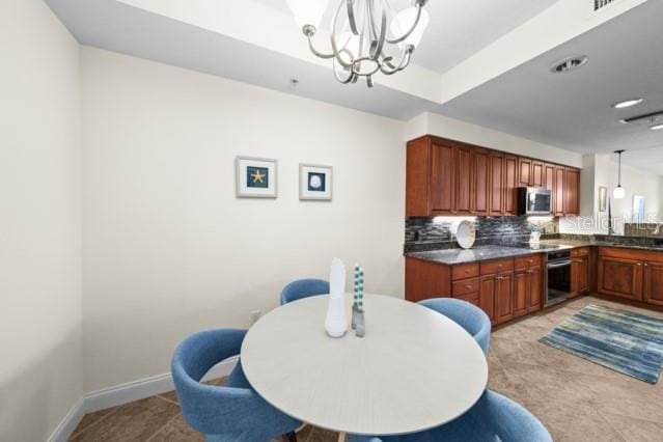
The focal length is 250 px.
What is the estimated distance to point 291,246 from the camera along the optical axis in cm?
244

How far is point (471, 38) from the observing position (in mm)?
2018

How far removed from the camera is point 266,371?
973 mm

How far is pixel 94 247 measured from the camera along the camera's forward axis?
176cm

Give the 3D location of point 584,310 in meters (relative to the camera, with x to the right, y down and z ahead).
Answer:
(3.64, 1.29, 3.57)

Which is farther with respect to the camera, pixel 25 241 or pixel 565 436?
pixel 565 436

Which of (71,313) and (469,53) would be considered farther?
(469,53)

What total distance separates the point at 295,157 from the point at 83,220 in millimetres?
1665

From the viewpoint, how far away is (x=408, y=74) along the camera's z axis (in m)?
2.35

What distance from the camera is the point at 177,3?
1513mm

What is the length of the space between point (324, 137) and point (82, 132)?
6.18ft

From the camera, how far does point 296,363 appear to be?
102 cm

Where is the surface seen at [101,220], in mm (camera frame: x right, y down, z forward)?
(-1646, -4, 1776)

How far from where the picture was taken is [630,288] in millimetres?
3785

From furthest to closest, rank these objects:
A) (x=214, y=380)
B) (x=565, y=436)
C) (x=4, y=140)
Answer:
(x=214, y=380) > (x=565, y=436) > (x=4, y=140)

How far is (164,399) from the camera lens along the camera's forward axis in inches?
74.6

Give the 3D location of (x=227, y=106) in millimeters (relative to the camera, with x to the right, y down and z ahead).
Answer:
(-897, -991, 2148)

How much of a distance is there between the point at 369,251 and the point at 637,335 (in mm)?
3214

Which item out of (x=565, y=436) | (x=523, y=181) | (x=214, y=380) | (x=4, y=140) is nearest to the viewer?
(x=4, y=140)

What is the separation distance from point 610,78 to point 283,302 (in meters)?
3.28

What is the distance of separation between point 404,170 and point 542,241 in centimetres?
338

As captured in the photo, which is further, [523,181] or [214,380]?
[523,181]

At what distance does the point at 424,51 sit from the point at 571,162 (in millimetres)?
4259
